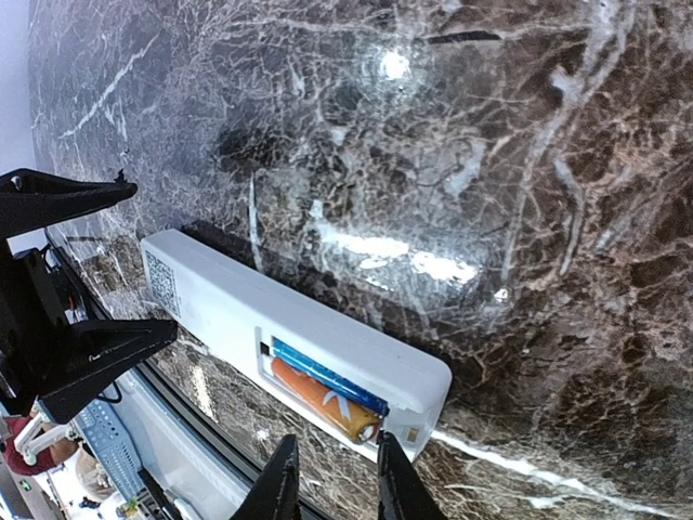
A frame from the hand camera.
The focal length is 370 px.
nearer the camera? the point at (161, 199) or the point at (467, 433)
(A) the point at (467, 433)
(B) the point at (161, 199)
Answer: A
Say the depth of the point at (539, 260).
(A) 46 mm
(B) 76 mm
Answer: B
Between the point at (377, 358) and the point at (222, 278), which is further from where the shot was taken?
(A) the point at (222, 278)
(B) the point at (377, 358)
Answer: A
When you look at this photo, can you tell me which of the two, the point at (169, 326) or the point at (575, 70), is positioned farther away from the camera that took it?
(A) the point at (575, 70)
(B) the point at (169, 326)
Answer: B
